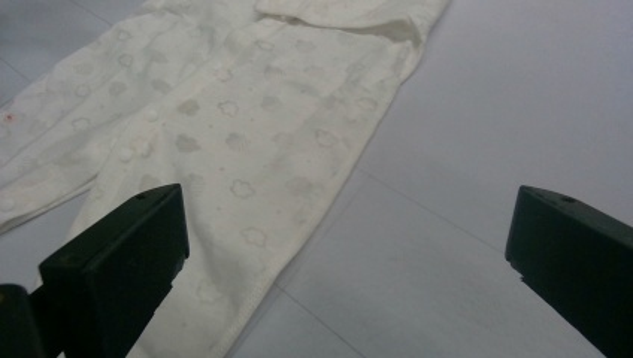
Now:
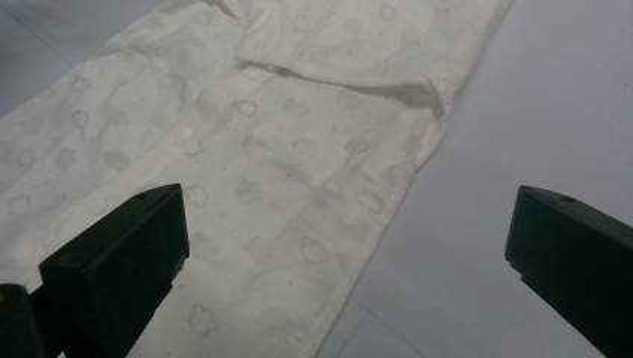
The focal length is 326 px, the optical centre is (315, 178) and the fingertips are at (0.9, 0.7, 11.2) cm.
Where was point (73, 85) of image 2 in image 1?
[117, 37]
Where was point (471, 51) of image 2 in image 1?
out of view
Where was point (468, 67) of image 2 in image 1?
[438, 10]
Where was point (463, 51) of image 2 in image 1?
out of view
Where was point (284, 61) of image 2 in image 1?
[294, 12]
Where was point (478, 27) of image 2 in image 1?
out of view
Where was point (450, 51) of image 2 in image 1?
out of view
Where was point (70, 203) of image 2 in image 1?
[127, 116]
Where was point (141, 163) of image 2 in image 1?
[182, 87]
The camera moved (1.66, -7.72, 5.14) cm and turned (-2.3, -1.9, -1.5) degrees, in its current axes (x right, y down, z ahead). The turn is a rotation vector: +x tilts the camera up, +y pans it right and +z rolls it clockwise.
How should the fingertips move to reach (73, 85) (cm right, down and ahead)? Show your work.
In image 1: (117, 37)
Lens distortion: small
Without the rotation = (117, 37) rotated by (2.3, 1.9, 1.5) degrees = (132, 19)
Shift in y = 19 − 85 = -66 px
Pixels from centre = 19 − 178 = -159 px
Depth = (focal length × move down − pixels from centre × move ahead) / shift = (326 × (-7.72) − (-159) × 5.14) / (-66) = (-2516.72 − (-817.26)) / (-66) = -1699.46 / (-66) = 25.7 cm
Right of the camera ≈ -19.3 cm
Down from the camera ≈ -7.4 cm
From the fingertips = (right, down, depth) − fingertips = (-19.3, -7.4, 25.7) − (0.9, 0.7, 11.2) = (-20.2, -8.1, 14.5) cm
Would the fingertips close on that exact spot? no
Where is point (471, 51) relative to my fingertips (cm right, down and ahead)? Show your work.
In image 1: out of view, so can't triangulate
Depth by eye ≈ 21.8 cm
Right of the camera = (x − centre x) × depth / focal length = (471 − 315) × 21.8 / 326 = 10.4 cm
Down from the camera = (y − centre y) × depth / focal length = (51 − 178) × 21.8 / 326 = -8.5 cm
From the fingertips = (right, down, depth) − fingertips = (10.4, -8.5, 21.8) − (0.9, 0.7, 11.2) = (9.5, -9.2, 10.6) cm
Would the fingertips close on that exact spot? no
